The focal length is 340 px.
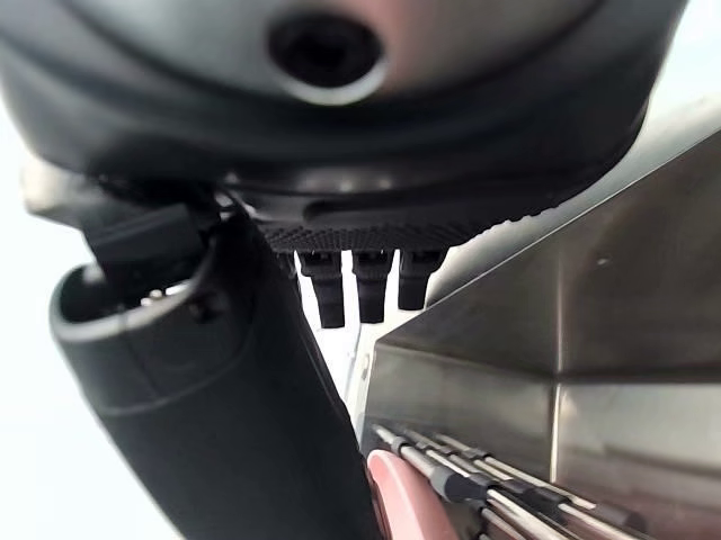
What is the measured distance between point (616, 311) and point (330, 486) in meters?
0.182

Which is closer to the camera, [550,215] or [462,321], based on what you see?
[550,215]

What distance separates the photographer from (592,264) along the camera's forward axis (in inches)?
6.27

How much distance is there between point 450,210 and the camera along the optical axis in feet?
0.231

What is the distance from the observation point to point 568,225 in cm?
13.2

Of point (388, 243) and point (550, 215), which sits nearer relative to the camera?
point (388, 243)

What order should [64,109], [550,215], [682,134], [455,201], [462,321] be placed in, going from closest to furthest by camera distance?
[64,109] → [455,201] → [682,134] → [550,215] → [462,321]

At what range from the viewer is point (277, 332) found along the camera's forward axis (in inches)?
2.58

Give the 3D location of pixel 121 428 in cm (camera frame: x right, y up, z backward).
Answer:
(-4.1, -2.5, -5.9)

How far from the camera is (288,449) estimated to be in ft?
0.228

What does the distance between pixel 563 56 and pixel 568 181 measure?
26mm

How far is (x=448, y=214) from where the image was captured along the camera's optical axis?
2.83 inches

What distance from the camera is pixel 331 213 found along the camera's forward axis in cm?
6.6

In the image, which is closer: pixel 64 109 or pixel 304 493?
pixel 64 109

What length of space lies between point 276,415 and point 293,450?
1.0cm

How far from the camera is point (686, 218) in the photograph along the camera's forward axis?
13.5 cm

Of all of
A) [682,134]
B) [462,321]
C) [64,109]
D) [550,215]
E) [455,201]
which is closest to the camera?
[64,109]

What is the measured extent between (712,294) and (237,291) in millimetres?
213

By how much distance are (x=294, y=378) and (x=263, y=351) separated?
0.010m

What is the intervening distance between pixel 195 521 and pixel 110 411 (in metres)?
0.027

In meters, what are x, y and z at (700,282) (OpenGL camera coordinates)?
(0.160, -0.001, -0.159)

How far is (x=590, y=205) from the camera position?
12.3 cm

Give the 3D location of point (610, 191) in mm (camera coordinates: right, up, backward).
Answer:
(85, 31, -116)
